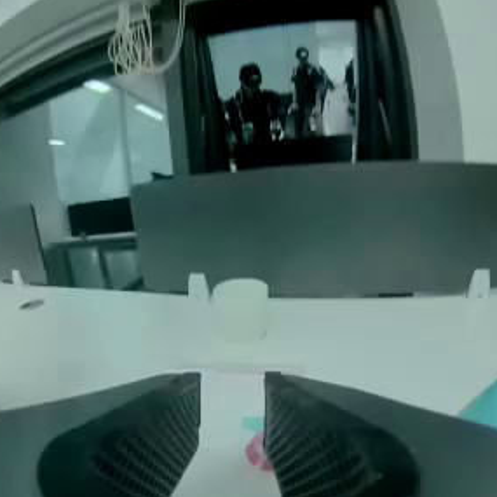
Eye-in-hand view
The physical width of the white cup @ (x=243, y=306) comes out to 8 centimeters.
The white cup @ (x=243, y=306) has a depth from the camera of 35 centimeters.
